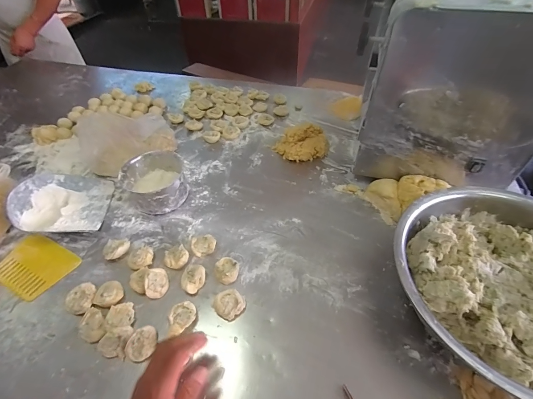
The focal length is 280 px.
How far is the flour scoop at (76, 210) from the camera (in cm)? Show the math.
Endpoints: (6, 200), (109, 204)
Physical size ≈ 25.8 cm
Size in pixels = √((109 − 6)² + (204 − 200)²) = 103 px
Depth = focal length × physical size / size in pixels = 280 × 25.8 / 103 = 70.1 cm
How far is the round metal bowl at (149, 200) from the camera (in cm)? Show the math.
Endpoints: (118, 182), (187, 182)
Physical size ≈ 17.7 cm
Size in pixels = 187 − 118 = 69 px
Depth = focal length × physical size / size in pixels = 280 × 17.7 / 69 = 71.8 cm
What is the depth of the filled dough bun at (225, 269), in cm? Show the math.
Endpoints: (227, 256), (227, 284)
Physical size ≈ 5.9 cm
Size in pixels = 284 − 256 = 28 px
Depth = focal length × physical size / size in pixels = 280 × 5.9 / 28 = 59.0 cm
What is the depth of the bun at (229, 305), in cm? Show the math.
Endpoints: (217, 314), (239, 293)
Physical size ≈ 5.9 cm
Size in pixels = √((239 − 217)² + (314 − 293)²) = 30 px
Depth = focal length × physical size / size in pixels = 280 × 5.9 / 30 = 55.1 cm
